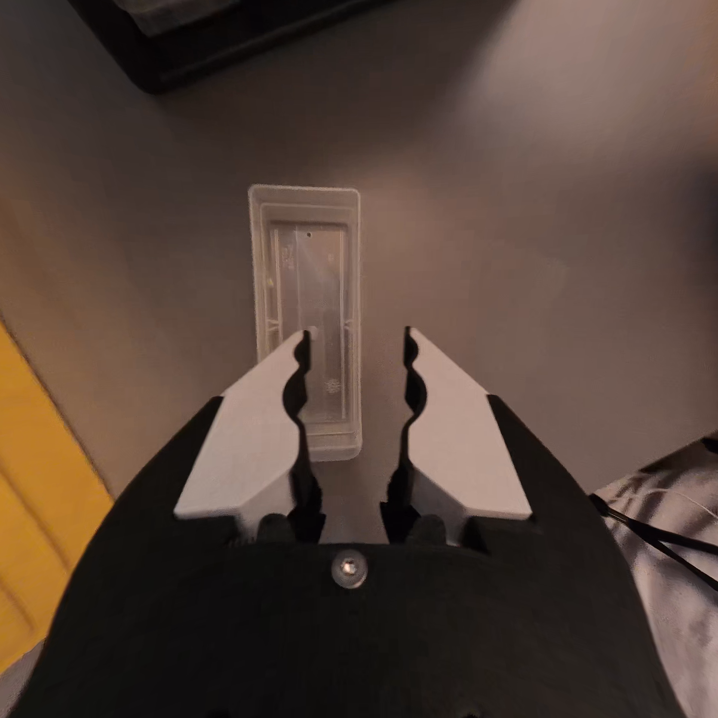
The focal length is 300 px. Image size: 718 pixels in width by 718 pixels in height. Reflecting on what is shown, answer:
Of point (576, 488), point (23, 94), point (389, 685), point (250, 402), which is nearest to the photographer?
point (389, 685)

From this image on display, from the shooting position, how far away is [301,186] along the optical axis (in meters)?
0.188

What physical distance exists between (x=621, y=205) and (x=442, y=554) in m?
0.278

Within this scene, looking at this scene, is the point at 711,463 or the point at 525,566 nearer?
the point at 525,566

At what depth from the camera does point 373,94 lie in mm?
187

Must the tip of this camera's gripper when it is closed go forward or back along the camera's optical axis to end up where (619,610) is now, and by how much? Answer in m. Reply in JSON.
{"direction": "back", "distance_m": 0.104}

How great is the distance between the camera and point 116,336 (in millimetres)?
187

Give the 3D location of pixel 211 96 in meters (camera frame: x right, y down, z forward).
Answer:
(-0.086, -0.154, 0.177)

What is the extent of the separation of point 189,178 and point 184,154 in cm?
1.4

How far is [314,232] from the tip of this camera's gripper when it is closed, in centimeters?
7.9

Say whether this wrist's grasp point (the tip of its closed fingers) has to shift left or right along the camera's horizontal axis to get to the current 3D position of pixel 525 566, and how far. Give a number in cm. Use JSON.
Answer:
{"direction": "right", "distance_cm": 3.0}

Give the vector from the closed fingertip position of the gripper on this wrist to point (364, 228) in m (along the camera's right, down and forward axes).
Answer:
(0.004, -0.071, 0.044)

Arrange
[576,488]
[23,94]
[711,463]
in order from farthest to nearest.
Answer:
1. [711,463]
2. [23,94]
3. [576,488]

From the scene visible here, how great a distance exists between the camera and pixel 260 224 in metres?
0.182

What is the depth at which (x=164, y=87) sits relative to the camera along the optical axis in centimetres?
16.5

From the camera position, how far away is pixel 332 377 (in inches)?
8.09

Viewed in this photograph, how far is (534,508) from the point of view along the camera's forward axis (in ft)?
0.206

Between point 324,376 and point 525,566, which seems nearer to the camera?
point 525,566

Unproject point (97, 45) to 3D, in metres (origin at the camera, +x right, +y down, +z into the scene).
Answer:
(-0.145, -0.173, 0.167)

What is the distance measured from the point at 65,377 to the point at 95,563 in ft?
0.619

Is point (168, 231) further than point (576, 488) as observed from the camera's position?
Yes

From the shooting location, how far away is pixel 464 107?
0.195m

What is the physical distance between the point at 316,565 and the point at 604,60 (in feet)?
1.074

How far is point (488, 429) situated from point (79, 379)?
23.3 cm

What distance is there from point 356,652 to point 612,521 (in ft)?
1.240

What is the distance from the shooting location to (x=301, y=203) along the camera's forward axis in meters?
0.170

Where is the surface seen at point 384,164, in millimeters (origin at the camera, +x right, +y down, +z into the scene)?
(16, -125, 193)
